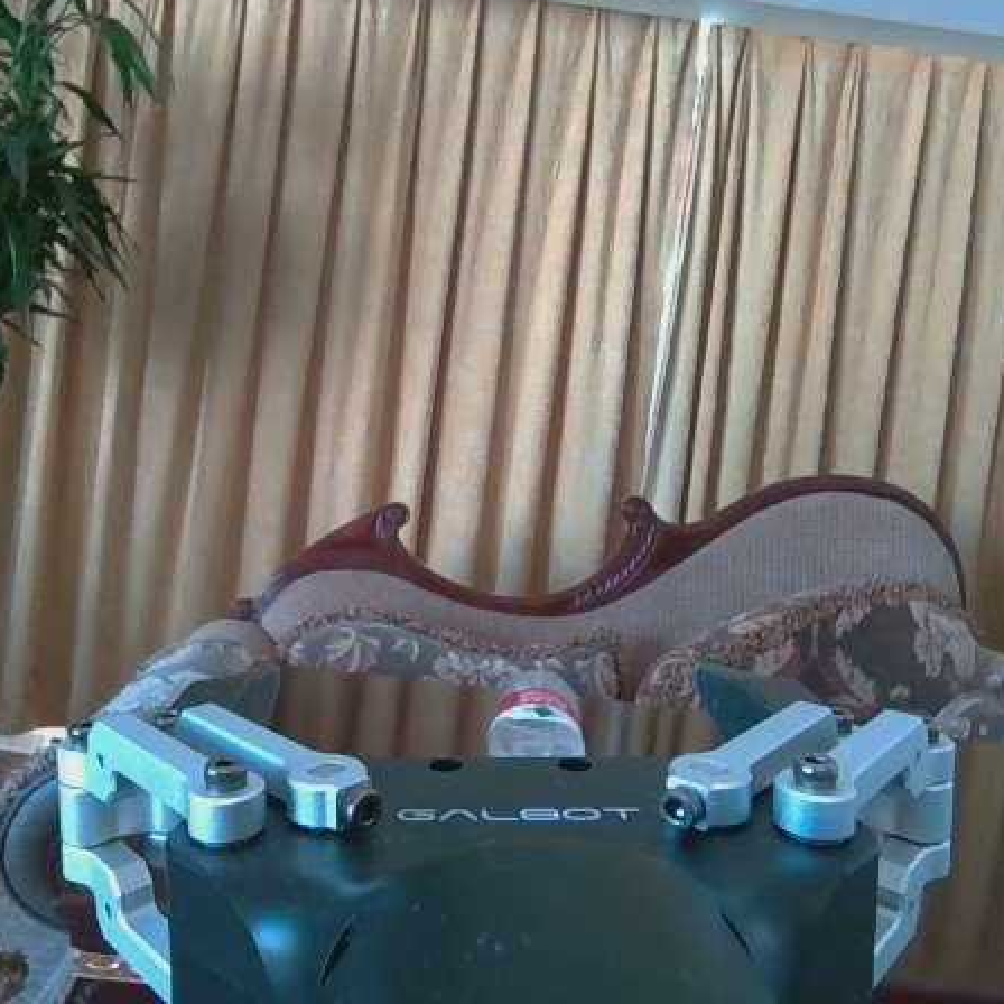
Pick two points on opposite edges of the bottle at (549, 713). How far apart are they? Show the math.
Physical span ≈ 5.7 cm
Opposite edges: (496, 713), (579, 713)
Span in pixels = 579 − 496 = 83 px
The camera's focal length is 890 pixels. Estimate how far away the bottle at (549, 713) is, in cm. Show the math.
Distance from the camera = focal length × physical span ÷ span in pixels = 890 × 5.7 ÷ 83 = 61.1 cm
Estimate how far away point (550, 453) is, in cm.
258.2
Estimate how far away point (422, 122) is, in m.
2.536
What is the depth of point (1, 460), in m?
2.489
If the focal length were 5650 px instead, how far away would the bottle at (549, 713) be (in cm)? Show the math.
Distance from the camera = focal length × physical span ÷ span in pixels = 5650 × 5.7 ÷ 83 = 388.0 cm
